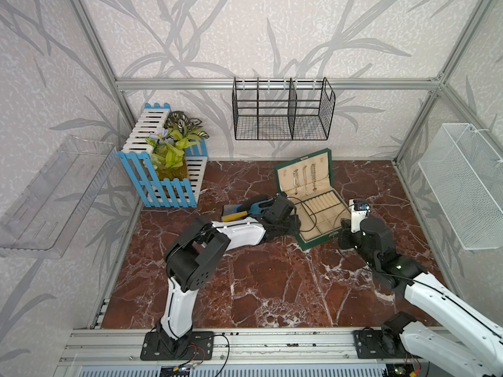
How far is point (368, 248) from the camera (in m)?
0.62
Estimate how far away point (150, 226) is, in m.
1.01
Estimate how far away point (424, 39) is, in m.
0.87
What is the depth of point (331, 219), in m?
0.97
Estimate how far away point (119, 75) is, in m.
0.95
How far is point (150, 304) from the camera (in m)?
0.82
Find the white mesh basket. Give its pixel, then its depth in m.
(488, 208), 0.635 m
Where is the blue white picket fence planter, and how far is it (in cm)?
(136, 158), 86.7 cm
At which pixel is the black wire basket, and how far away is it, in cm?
(264, 109), 107.5 cm
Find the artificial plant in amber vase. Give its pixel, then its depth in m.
(169, 145), 0.899 m
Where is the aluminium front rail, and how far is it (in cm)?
(101, 346), 76.3 cm
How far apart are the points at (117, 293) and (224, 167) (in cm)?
63.0
